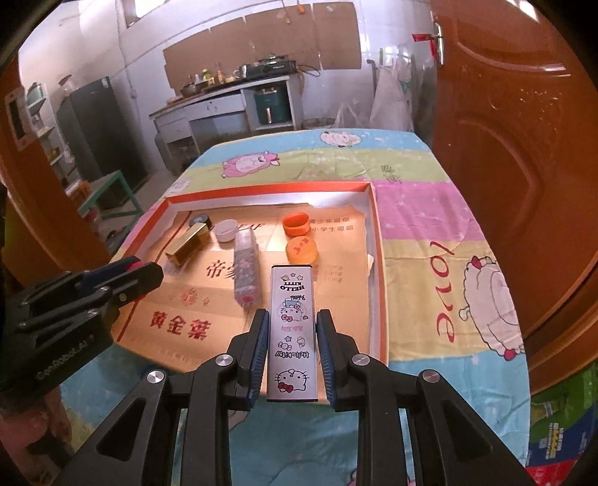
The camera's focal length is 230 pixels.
Q1. From the camera, how far is the long white Hello Kitty box @ <293, 329> (millimeters)? Roughly is fine.
A1. I'd say 115 millimetres.

Q2. The point at <435, 228> — depth (millimeters)? Roughly is fine.
A2. That's 235 millimetres.

Q3. Distance of the cartoon sheep cloth @ <429, 209> from the lens (millimeters)? Roughly is fine.
A3. About 259 millimetres from the camera.

